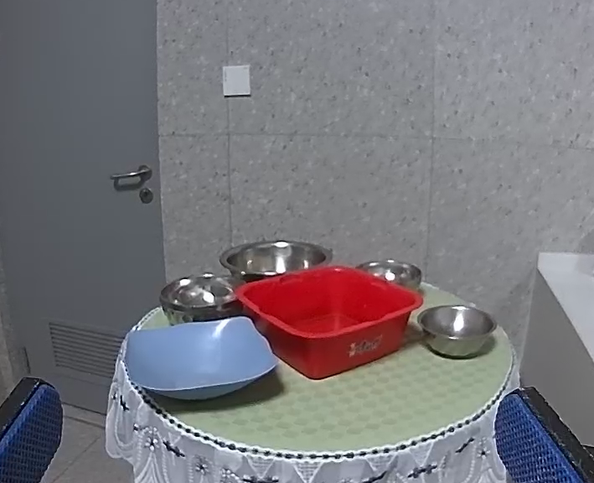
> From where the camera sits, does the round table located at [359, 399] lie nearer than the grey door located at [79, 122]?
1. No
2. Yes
2
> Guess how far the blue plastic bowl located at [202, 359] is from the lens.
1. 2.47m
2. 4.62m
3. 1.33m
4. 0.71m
4
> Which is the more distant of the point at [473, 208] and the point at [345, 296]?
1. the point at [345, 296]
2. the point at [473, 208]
2
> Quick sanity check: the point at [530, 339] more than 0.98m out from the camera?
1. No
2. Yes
2
